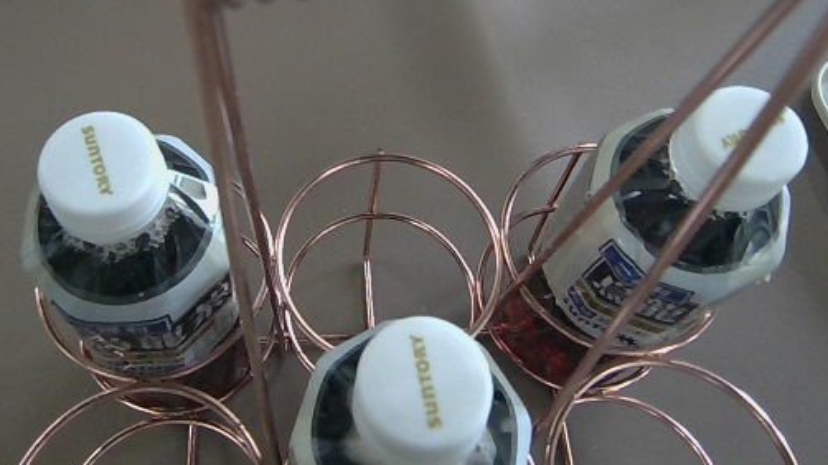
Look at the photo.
Would cropping away the left half of this picture keep the cap seen at [103, 169] in view?
=> no
From the camera's view, which side of the cap seen at [103, 169] should you push, left or right, to slide it away from the bottle seen at [409, 436]?
=> right
